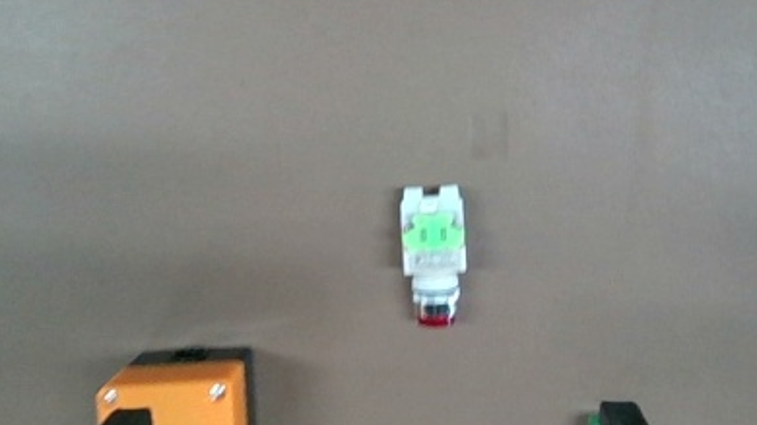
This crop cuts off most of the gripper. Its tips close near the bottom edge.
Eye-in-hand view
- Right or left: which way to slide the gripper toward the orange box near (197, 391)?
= left
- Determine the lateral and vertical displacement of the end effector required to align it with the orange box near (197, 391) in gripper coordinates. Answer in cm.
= 11.5 to the left, 9.4 down
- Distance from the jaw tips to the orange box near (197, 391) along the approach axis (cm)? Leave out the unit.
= 23.0
